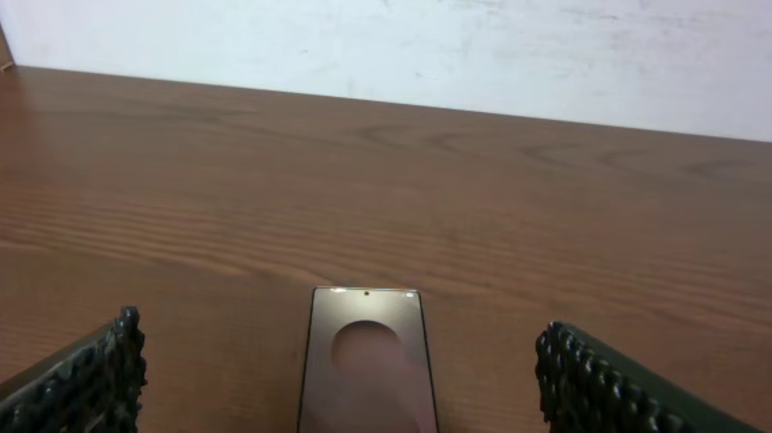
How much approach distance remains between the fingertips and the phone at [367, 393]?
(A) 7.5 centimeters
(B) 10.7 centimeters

B

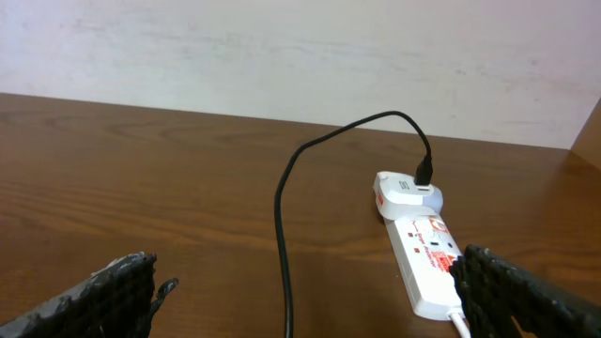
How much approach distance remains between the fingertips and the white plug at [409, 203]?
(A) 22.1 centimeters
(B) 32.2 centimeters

A

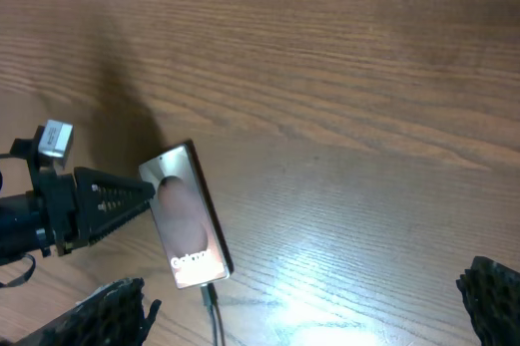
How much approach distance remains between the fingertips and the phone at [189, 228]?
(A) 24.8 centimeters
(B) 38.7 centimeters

A

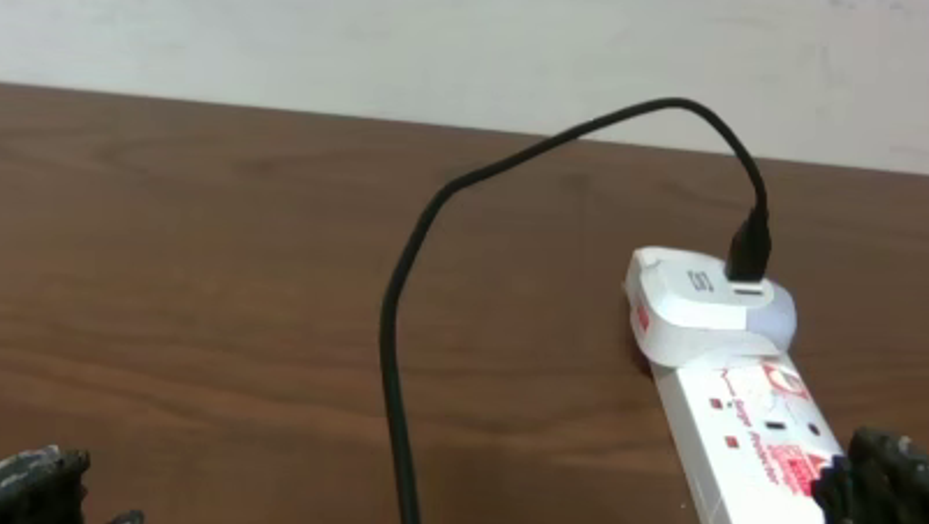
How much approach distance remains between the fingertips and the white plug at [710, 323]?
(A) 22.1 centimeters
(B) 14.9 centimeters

A

